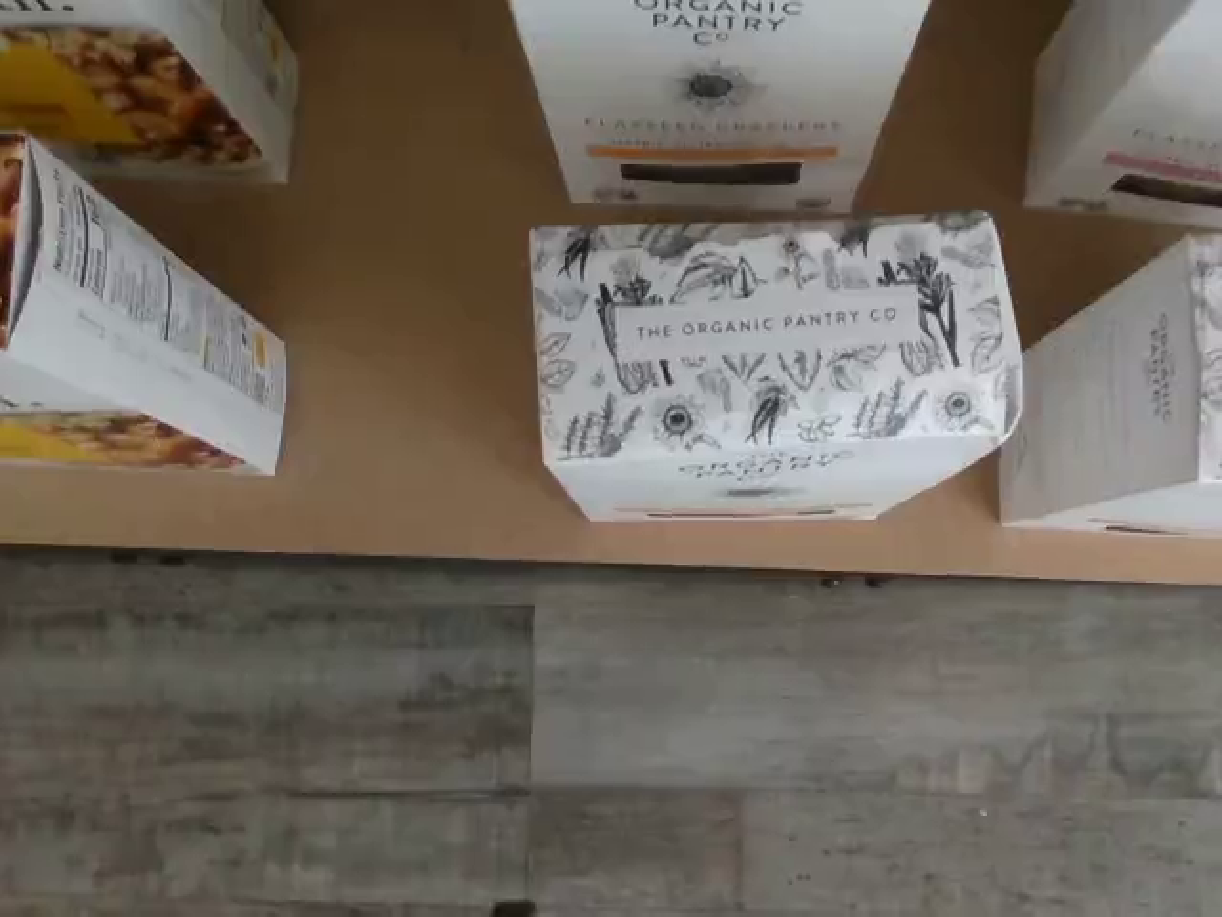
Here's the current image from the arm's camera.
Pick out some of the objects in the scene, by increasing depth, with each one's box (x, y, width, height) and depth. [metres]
white patterned cardboard box: [531, 214, 491, 308], 0.292 m
white yellow food box: [0, 136, 286, 338], 0.337 m
white patterned cardboard box: [1001, 237, 221, 298], 0.344 m
white yellow food box: [1027, 0, 195, 227], 0.384 m
white yellow food box: [512, 0, 416, 212], 0.391 m
white yellow food box: [0, 0, 298, 181], 0.414 m

